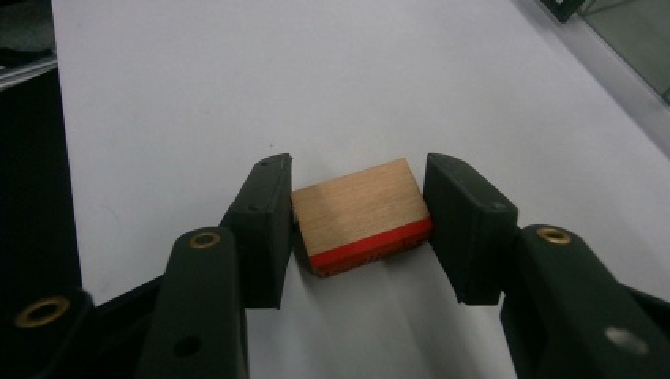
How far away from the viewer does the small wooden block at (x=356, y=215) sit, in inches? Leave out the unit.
3.7
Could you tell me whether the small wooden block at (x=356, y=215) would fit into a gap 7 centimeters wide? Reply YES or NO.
YES
